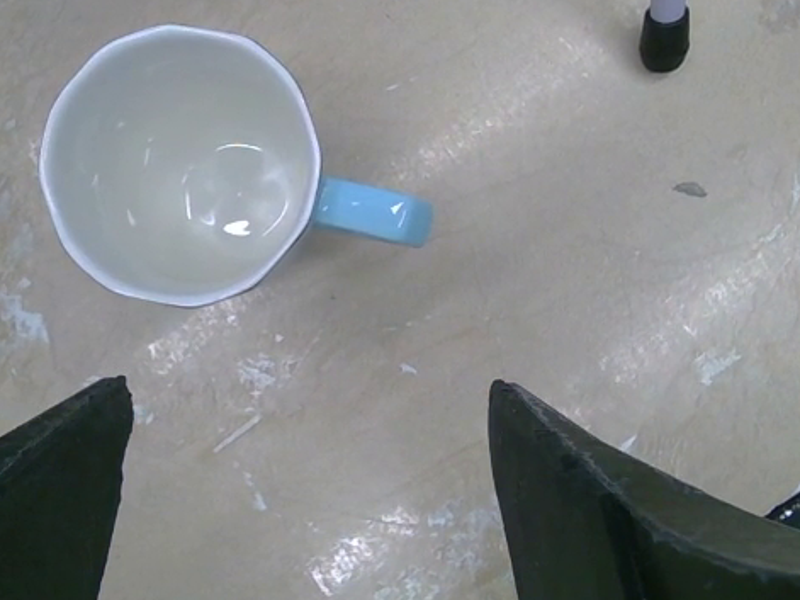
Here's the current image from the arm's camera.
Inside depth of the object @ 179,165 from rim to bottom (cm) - 10cm
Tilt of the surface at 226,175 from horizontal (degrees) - 16 deg
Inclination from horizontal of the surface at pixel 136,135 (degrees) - 81 deg
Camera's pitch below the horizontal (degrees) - 86 deg
